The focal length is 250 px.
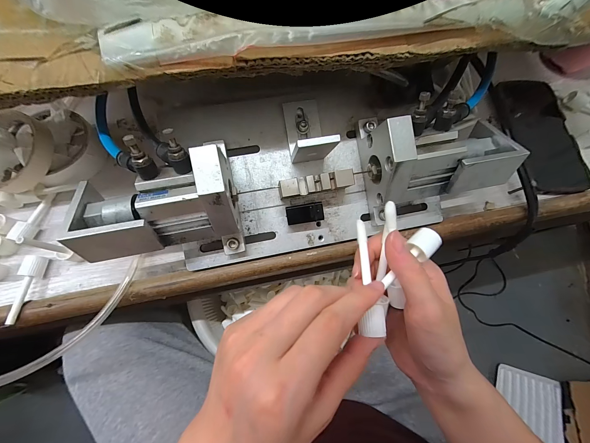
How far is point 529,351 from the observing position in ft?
3.243

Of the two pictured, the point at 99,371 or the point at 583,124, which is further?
the point at 583,124

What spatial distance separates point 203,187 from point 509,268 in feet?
4.291

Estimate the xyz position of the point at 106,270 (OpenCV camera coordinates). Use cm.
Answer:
(-19.7, 5.1, 26.2)

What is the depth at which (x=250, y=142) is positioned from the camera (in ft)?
0.839

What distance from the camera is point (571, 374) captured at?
89.7 cm

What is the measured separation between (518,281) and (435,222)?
1.106m

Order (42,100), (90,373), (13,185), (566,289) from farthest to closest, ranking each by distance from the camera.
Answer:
(566,289) > (90,373) > (13,185) > (42,100)

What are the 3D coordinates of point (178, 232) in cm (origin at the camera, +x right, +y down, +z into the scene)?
(-9.9, 0.9, 21.1)

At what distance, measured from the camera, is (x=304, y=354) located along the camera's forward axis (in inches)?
4.68

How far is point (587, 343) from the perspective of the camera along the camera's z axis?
987mm

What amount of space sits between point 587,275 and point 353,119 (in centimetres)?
146.9

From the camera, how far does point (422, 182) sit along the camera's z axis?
0.228 meters

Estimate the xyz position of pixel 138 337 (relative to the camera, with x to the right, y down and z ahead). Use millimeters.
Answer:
(-201, 150, 322)

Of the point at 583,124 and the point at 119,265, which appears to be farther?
the point at 583,124

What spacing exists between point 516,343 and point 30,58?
151.6 centimetres

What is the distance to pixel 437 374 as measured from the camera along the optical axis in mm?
169

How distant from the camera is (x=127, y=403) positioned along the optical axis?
11.27 inches

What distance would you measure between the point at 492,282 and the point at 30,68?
1.357 meters

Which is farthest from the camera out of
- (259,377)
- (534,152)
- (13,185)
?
(534,152)

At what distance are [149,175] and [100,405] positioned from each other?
0.935ft

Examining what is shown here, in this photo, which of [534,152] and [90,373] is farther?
[534,152]

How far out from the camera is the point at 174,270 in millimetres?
265
